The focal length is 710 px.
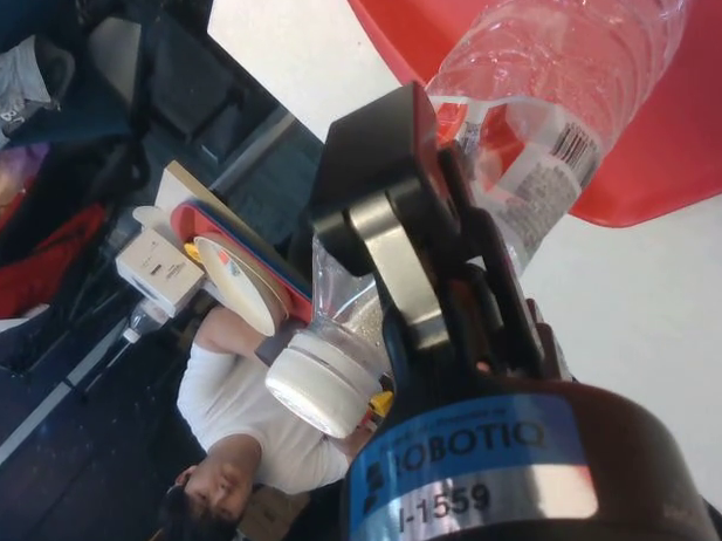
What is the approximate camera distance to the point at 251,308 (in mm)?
1374

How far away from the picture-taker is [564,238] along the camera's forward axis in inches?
21.00

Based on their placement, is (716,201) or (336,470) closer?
(716,201)

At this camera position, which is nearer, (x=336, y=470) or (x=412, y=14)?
(x=412, y=14)

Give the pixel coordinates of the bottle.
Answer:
(554, 98)

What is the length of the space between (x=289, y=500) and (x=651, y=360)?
2.965 meters

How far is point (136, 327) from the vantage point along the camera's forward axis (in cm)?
156.6

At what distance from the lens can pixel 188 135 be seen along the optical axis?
171.6 centimetres

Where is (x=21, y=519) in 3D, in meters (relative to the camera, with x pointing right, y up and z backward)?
(-1.882, -1.381, -3.972)

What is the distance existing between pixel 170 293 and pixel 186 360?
3139 millimetres

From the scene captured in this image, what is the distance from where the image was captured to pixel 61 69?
1.826m

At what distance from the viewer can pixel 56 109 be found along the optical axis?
73.88 inches

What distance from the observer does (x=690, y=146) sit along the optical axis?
0.387 m

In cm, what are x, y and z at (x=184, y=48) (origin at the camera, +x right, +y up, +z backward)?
(-34.6, 43.4, -141.8)

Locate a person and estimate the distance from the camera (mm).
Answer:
(243, 444), 1893 mm

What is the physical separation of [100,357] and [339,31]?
155.19 inches

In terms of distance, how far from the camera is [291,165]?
274.3 centimetres

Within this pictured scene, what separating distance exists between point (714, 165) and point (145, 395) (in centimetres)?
430.5

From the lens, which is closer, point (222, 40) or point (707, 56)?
point (707, 56)
